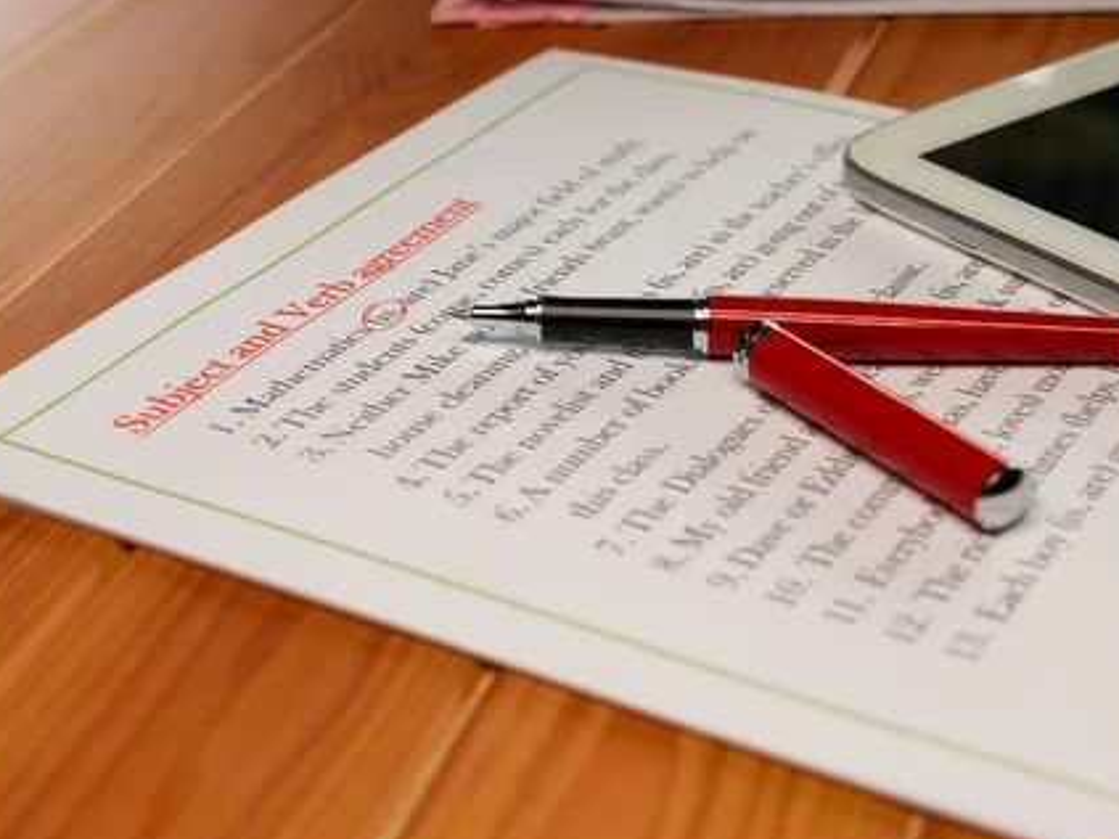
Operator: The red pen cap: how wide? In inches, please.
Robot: 0.4
